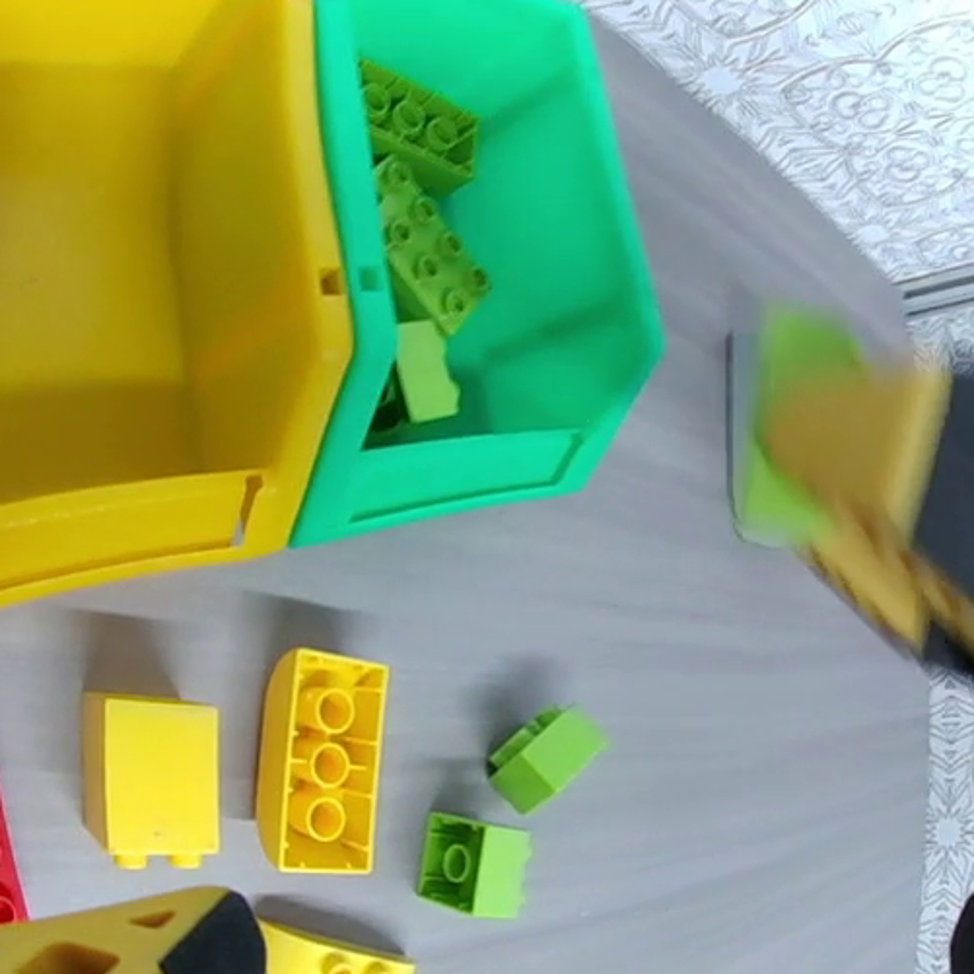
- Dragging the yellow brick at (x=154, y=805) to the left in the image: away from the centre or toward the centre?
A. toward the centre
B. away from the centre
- B. away from the centre
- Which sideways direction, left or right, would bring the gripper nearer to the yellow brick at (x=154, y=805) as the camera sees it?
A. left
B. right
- A. left
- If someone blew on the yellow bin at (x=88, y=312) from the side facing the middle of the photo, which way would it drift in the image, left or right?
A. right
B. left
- B. left
